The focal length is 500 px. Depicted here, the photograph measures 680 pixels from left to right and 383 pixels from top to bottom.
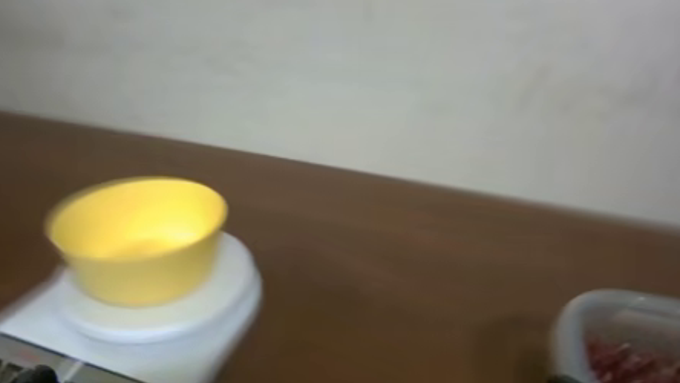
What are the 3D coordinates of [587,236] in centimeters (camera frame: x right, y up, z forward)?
(25.9, -4.8, 53.7)

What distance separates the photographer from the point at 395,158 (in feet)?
2.09

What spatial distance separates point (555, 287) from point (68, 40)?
71.6cm

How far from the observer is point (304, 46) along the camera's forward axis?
2.023ft

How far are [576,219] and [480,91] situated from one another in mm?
179

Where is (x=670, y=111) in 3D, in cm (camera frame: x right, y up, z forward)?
(33.6, 8.1, 53.3)

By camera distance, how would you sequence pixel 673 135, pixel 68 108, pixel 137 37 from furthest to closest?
pixel 68 108
pixel 137 37
pixel 673 135

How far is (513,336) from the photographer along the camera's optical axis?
1.254 ft

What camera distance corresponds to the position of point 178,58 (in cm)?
67.2

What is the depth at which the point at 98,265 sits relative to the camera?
0.956 ft

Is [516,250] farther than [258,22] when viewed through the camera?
No

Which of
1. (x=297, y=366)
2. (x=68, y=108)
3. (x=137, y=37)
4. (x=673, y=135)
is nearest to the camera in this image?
(x=297, y=366)

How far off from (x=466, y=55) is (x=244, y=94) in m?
0.28

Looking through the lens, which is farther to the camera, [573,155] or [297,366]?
[573,155]

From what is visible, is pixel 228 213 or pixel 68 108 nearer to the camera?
pixel 228 213

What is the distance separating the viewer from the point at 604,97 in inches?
21.47

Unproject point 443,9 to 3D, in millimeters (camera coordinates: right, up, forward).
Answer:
(111, 197, 558)

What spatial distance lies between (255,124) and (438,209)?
274 millimetres

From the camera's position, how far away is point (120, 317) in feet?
1.02

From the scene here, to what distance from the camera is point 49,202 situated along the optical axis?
526mm

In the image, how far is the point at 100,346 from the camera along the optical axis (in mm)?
304

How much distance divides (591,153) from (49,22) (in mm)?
748

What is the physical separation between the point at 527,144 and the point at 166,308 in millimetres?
442
